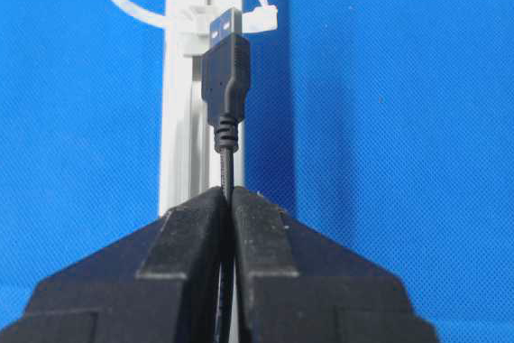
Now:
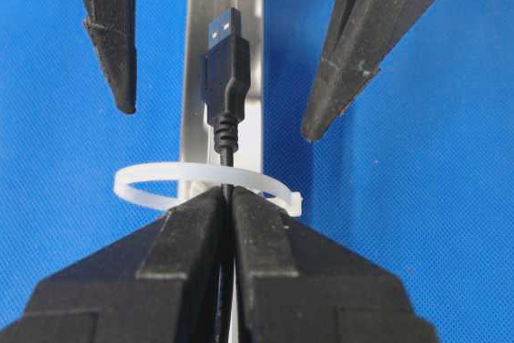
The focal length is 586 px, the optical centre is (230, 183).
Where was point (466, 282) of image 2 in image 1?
[432, 109]
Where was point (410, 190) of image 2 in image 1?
[381, 32]
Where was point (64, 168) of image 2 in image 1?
[62, 16]
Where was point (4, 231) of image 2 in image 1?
[9, 70]
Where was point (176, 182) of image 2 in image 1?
[165, 29]
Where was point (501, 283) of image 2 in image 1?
[464, 110]
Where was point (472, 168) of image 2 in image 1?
[437, 13]
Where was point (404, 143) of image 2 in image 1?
out of view
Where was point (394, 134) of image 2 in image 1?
out of view
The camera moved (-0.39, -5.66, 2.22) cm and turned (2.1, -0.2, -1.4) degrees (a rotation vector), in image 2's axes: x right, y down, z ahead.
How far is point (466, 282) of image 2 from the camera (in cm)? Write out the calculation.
Same point in image 1: (432, 109)
Lens distortion: small
Corrected for the turn = (432, 109) rotated by (-2.1, 0.2, 1.4) degrees = (435, 136)
Parallax in y = 136 - 282 = -146 px
Pixels from centre = 136 - 183 = -47 px
Depth = (focal length * move down - pixels from centre * move ahead) / parallax = (586 * (-5.66) - (-47) * 2.22) / (-146) = (-3316.76 - (-104.34)) / (-146) = -3212.42 / (-146) = 22.0 cm
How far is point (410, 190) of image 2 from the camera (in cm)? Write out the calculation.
Same point in image 1: (381, 32)
Lens distortion: small
Corrected for the turn = (381, 32) rotated by (-2.1, 0.2, 1.4) degrees = (385, 58)
Parallax in y = 58 - 190 = -132 px
Pixels from centre = 58 - 183 = -125 px
Depth = (focal length * move down - pixels from centre * move ahead) / parallax = (586 * (-5.66) - (-125) * 2.22) / (-132) = (-3316.76 - (-277.5)) / (-132) = -3039.26 / (-132) = 23.0 cm
